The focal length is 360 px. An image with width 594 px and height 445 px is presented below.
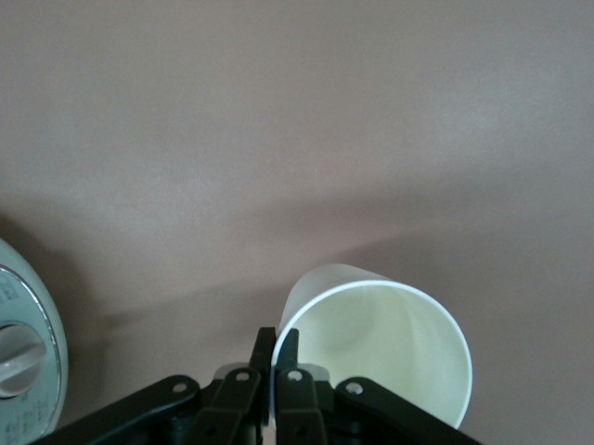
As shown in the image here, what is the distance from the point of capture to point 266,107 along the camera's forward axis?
0.29 metres

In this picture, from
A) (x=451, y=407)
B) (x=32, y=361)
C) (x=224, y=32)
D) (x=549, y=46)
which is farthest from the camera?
(x=549, y=46)

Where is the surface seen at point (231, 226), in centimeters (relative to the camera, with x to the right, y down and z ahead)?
(-5.5, 0.0, 29.3)

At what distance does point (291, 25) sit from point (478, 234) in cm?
23.3

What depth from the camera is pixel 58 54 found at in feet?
0.90

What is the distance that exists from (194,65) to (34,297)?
204 millimetres

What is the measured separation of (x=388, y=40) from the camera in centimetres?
29.3

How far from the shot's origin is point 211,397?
11.6 centimetres

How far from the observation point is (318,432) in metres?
0.09

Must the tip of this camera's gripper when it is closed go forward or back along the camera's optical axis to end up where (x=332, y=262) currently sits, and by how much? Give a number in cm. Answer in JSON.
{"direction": "forward", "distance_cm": 13.6}

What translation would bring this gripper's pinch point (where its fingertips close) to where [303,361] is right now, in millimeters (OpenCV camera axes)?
(13, 17, 48)

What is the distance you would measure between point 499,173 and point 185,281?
11.03 inches

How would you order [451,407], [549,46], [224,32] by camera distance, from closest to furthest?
[451,407] < [224,32] < [549,46]

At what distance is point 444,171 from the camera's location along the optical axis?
0.993ft

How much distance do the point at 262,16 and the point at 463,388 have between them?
288 millimetres

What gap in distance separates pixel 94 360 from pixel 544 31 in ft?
1.52

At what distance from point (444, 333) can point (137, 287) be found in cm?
23.8

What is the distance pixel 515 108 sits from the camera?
0.30 m

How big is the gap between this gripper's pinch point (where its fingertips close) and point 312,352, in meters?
0.05

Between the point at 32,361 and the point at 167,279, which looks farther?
the point at 167,279

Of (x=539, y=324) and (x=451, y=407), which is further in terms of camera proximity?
(x=539, y=324)

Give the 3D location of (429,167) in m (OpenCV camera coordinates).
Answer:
(0.109, -0.050, 0.302)

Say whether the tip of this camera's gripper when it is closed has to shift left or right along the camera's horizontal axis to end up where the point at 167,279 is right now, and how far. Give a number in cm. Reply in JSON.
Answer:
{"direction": "left", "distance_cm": 9.7}

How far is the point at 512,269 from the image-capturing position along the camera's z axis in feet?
1.02

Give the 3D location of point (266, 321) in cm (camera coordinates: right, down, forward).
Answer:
(-2.8, 7.9, 29.9)

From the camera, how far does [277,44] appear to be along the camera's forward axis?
286mm

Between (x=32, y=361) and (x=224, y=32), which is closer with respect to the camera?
(x=32, y=361)
